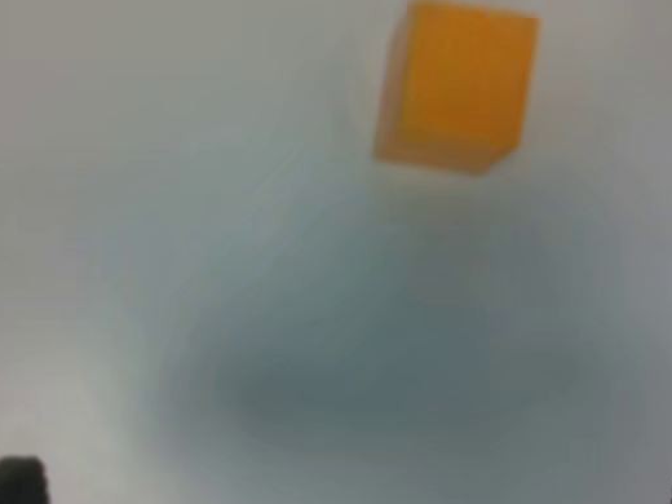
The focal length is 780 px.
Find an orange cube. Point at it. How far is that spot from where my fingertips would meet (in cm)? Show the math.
Where the fingertips would meet: pixel (343, 484), depth ≈ 12.0 cm
Orange cube: pixel (456, 87), depth ≈ 23.4 cm
Forward = object depth − fingertip depth = 23.4 − 12.0 = 11.4 cm
Right of the fingertips ≈ 3.6 cm
Down from the fingertips ≈ -8.9 cm
Total distance = √(forward² + right² + down²) = √(11.4² + 3.6² + (-8.9)²) = 14.9 cm
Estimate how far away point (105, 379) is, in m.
0.261
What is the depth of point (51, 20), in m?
0.264
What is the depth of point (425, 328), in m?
0.273
